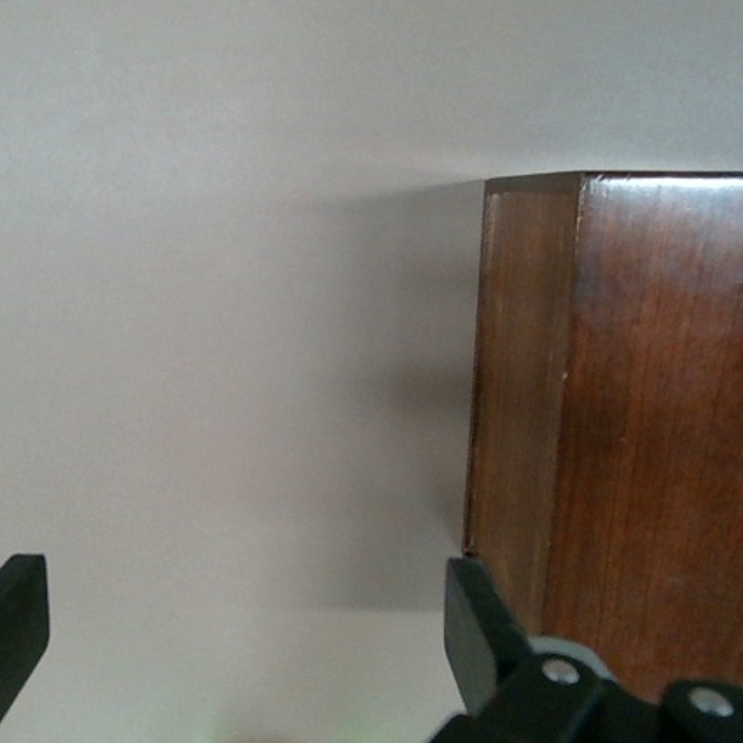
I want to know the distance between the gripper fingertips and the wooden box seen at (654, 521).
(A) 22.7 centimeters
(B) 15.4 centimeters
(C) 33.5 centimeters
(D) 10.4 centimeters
(C) 33.5 centimeters
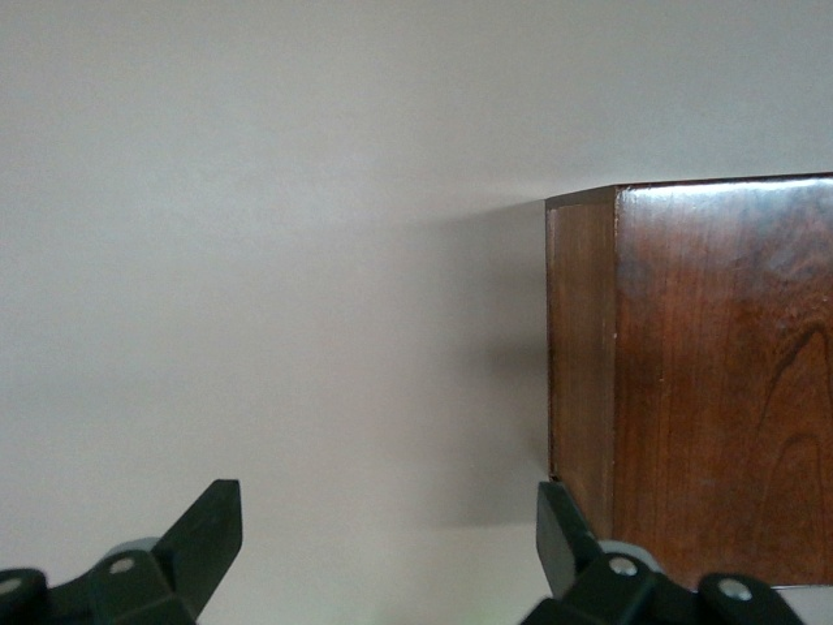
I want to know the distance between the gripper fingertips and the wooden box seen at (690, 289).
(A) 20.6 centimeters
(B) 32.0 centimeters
(B) 32.0 centimeters
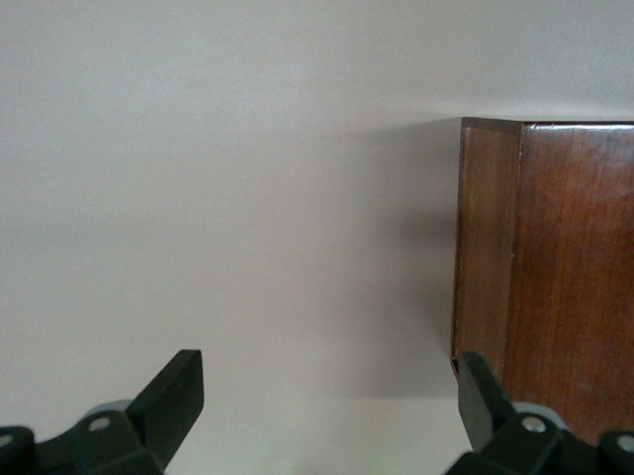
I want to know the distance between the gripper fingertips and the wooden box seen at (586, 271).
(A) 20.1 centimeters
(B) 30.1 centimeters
(B) 30.1 centimeters
